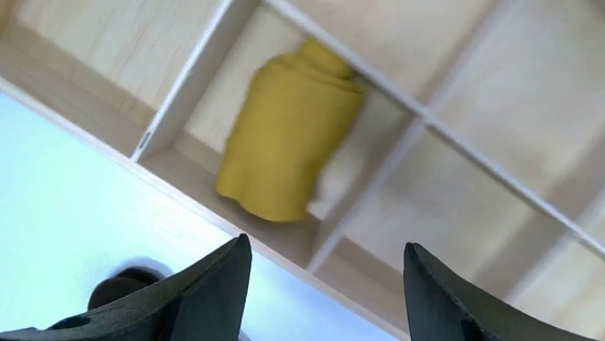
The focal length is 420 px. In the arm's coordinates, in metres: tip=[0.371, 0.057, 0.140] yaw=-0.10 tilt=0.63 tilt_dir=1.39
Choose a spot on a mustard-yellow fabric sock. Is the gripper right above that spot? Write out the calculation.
Mustard-yellow fabric sock: at (303, 101)
Where the gripper would land: (325, 177)
Gap right in the image ≈ -0.011 m
Gap up in the image ≈ 0.048 m
Image right, in the arm's axes = (cos(yaw), sin(yaw)) = (cos(-0.10), sin(-0.10)) = (0.995, -0.100)
Image up, in the arm's axes = (-sin(yaw), cos(yaw)) = (0.100, 0.995)
Move = gap right × image right + gap up × image up = -0.011 × (0.995, -0.100) + 0.048 × (0.100, 0.995) = (-0.006, 0.049) m
New position = tip + move = (0.371, 0.057) + (-0.006, 0.049) = (0.365, 0.106) m
Length of the move = √((-0.006)² + 0.049²) = 0.049 m
Lined up (within 0.02 m)? 0.049 ≥ 0.02, so no
